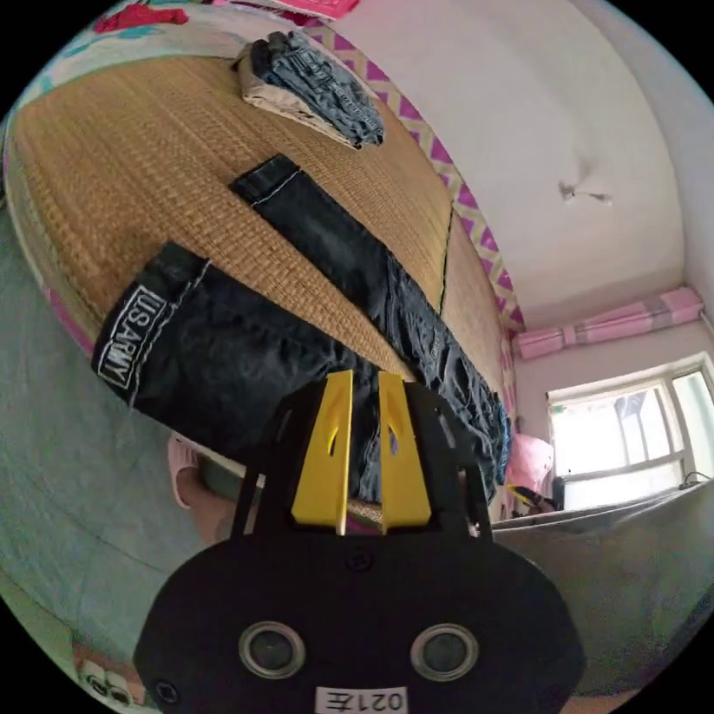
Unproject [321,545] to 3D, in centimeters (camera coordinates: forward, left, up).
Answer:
(4.8, 0.9, -4.5)

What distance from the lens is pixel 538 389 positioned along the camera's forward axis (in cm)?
202.8

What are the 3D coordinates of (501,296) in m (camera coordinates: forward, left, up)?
(2.343, -1.552, 0.678)

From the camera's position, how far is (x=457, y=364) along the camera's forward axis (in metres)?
0.796

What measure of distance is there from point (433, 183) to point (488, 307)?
1014mm

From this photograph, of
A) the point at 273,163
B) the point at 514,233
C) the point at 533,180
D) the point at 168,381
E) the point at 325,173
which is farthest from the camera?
the point at 514,233

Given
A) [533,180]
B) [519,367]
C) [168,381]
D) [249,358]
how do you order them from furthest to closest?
1. [519,367]
2. [533,180]
3. [249,358]
4. [168,381]

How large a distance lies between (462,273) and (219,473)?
156.2 cm

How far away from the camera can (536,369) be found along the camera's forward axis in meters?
2.173

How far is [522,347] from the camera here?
2281 mm

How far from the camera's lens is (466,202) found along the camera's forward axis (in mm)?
1802

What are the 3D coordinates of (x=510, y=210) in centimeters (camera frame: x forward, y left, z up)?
(170.0, -134.3, 132.8)

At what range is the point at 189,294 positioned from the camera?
213 millimetres

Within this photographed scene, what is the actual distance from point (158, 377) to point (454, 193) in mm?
2392

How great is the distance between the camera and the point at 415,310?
611mm

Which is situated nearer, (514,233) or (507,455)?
(507,455)

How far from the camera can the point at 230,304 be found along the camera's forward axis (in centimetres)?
25.1

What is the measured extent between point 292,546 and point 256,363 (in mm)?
236

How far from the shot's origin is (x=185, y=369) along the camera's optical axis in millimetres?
196

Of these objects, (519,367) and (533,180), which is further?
(519,367)

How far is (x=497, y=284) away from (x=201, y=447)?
9.036ft

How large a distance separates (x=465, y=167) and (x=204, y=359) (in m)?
2.358

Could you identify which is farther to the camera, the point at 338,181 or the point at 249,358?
the point at 338,181
